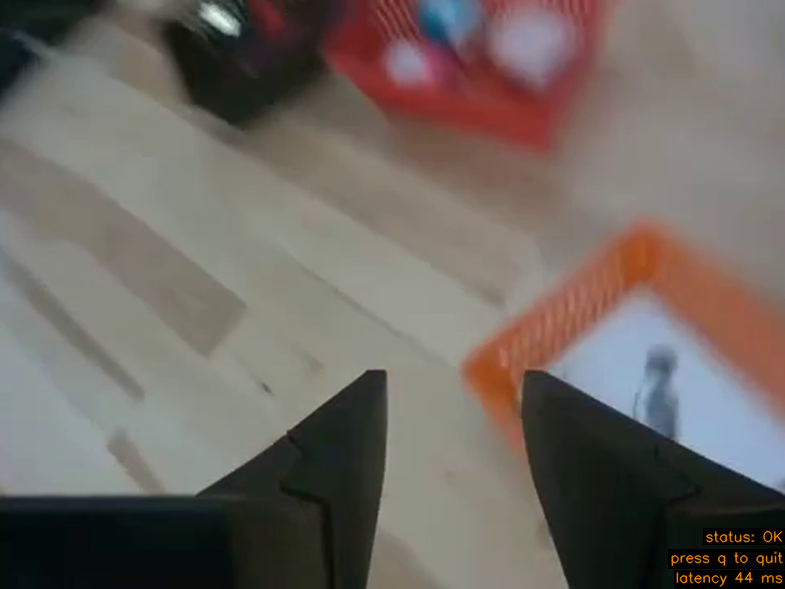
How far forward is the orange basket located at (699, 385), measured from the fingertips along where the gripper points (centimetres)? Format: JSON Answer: {"value_cm": 13.2}
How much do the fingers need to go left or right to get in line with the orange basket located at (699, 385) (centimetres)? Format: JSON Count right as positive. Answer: {"right_cm": 13.3}
